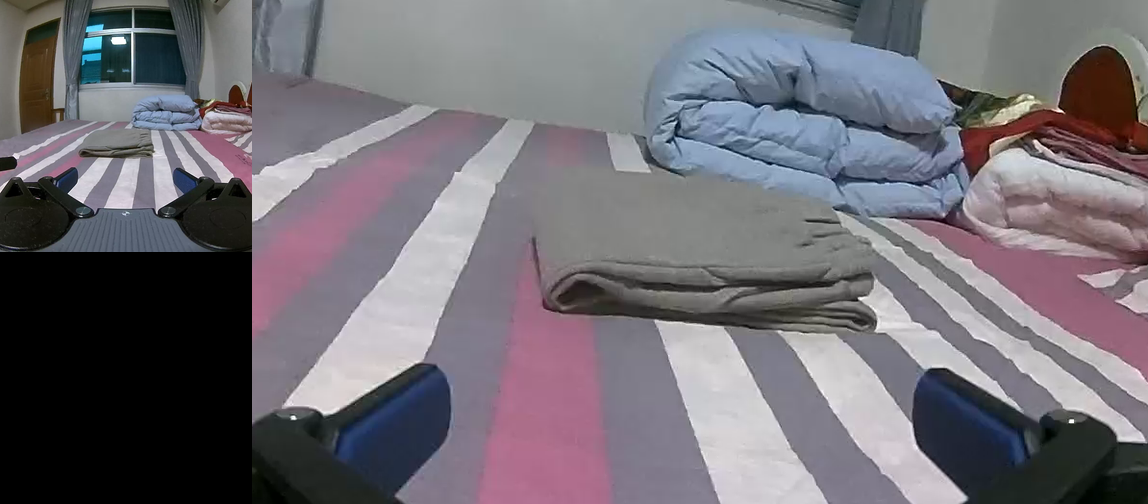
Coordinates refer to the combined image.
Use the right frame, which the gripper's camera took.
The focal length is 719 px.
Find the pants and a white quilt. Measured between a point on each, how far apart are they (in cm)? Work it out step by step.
Pants: at (701, 258), depth ~ 54.1 cm
White quilt: at (1075, 210), depth ~ 114.2 cm
Gap in the image plane ~ 67.8 cm
Depth gap = 114.2 - 54.1 = 60.1 cm
Straight-line distance = sqrt(gap in the image plane**2 + depth gap**2) = sqrt(67.8**2 + 60.1**2) = 90.6 cm
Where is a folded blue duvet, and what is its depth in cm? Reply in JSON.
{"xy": [806, 138], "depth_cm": 111.8}
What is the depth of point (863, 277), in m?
0.62
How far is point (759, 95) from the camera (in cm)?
111.3
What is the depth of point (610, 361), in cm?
42.6
